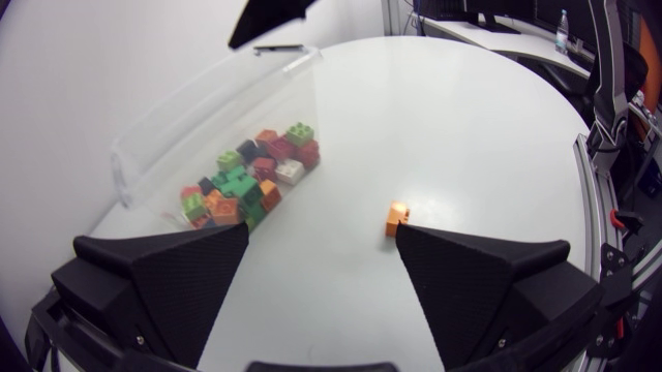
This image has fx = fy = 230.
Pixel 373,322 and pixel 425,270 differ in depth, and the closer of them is pixel 425,270.
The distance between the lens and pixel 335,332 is 20.3 centimeters.
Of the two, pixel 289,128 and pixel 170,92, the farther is pixel 170,92.
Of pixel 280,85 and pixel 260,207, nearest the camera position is pixel 280,85.
